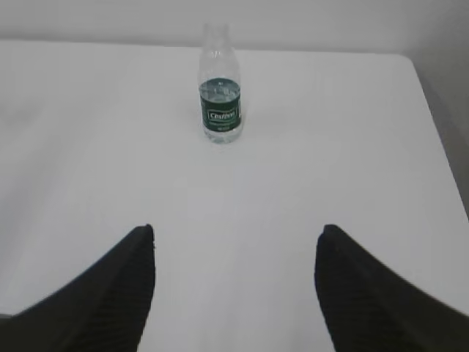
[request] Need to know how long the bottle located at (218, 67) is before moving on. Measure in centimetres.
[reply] 16.9 centimetres
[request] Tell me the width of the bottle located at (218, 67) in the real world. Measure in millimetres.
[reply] 55 millimetres
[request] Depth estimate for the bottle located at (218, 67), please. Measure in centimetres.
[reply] 45.8 centimetres
